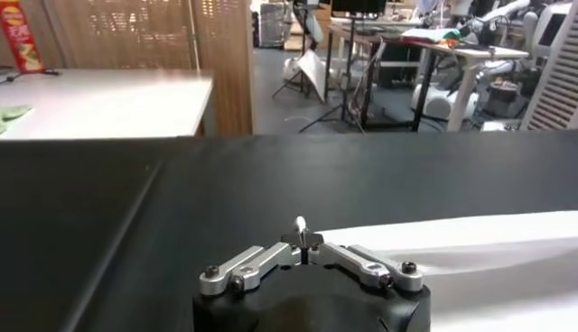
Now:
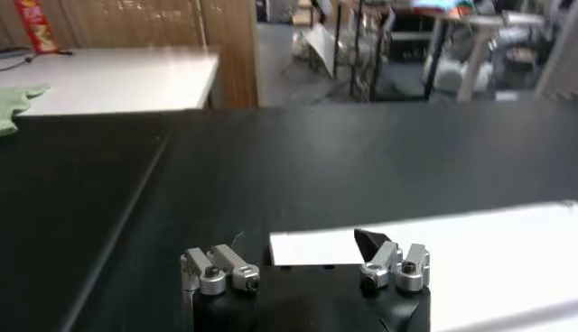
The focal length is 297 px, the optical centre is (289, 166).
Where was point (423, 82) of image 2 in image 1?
[412, 109]
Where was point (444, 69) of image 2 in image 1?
[432, 96]
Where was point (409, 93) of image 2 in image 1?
[399, 119]
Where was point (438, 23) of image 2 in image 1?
[425, 53]
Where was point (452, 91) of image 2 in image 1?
[440, 118]
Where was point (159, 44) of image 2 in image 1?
[151, 67]
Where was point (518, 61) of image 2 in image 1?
[502, 90]
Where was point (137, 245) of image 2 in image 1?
[116, 301]
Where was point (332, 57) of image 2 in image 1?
[323, 82]
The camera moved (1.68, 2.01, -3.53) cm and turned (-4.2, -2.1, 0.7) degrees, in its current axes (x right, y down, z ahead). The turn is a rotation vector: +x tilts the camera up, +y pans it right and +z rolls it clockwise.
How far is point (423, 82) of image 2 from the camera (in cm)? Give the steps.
Same point in image 1: (412, 109)
Lens distortion: small
Corrected for the turn = (412, 109) rotated by (4.2, 2.1, -0.7) degrees = (426, 83)
Parallax in x = 426 - 423 = 3 px, too small to triangulate
Depth by eye ≈ 297.3 cm
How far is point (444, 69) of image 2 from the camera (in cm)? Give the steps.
Same point in image 1: (432, 96)
Lens distortion: small
Corrected for the turn = (432, 96) rotated by (4.2, 2.1, -0.7) degrees = (448, 69)
Parallax in x = 448 - 444 = 4 px, too small to triangulate
Depth by eye ≈ 263.4 cm
